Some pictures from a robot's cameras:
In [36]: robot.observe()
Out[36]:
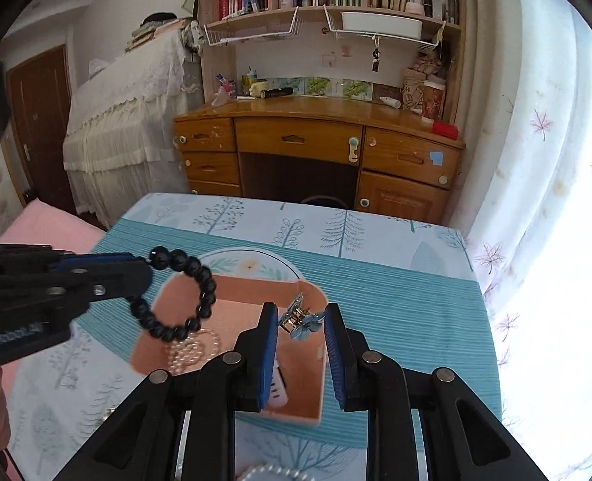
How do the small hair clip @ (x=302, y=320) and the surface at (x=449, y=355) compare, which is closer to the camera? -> The small hair clip @ (x=302, y=320)
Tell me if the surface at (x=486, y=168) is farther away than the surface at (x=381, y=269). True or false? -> True
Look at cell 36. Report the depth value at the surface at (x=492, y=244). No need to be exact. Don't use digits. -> Four hundred seventy-two millimetres
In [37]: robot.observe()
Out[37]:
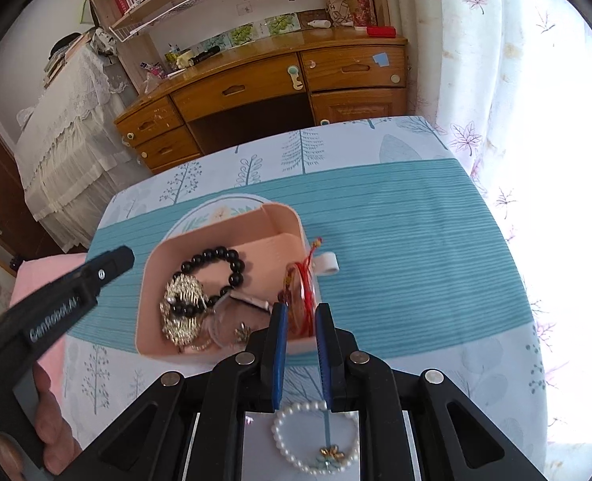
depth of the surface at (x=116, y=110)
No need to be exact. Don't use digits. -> Eight hundred thirty-five millimetres
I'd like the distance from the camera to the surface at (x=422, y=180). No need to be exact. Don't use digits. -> Two hundred ninety-one millimetres
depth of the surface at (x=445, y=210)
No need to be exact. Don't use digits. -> Two hundred fifty-eight millimetres
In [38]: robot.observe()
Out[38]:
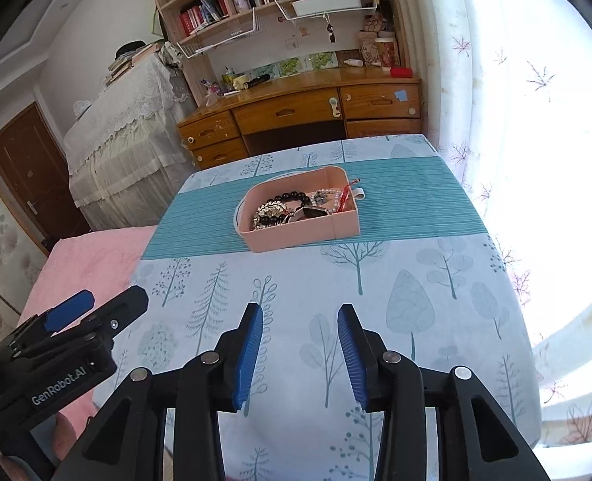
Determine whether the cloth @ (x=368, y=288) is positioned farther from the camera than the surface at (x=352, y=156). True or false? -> False
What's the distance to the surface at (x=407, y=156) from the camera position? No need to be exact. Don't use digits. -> Five hundred four millimetres
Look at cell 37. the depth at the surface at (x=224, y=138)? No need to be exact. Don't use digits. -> One thousand five millimetres
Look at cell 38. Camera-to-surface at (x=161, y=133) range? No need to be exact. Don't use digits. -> One thousand one hundred sixty-eight millimetres
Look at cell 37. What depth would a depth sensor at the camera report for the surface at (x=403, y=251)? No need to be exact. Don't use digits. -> Two hundred forty-four millimetres
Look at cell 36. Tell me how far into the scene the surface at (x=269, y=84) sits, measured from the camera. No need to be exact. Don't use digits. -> One thousand one hundred eighty-three millimetres
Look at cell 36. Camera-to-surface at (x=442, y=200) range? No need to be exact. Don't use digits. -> Seven hundred eighty-six millimetres
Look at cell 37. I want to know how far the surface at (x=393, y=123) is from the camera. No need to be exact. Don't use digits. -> Three hundred seventy-five millimetres
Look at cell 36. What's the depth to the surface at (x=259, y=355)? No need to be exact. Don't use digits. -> Seventy-eight millimetres
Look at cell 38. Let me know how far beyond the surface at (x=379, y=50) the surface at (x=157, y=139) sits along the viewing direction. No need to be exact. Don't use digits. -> Two hundred eighty-nine millimetres
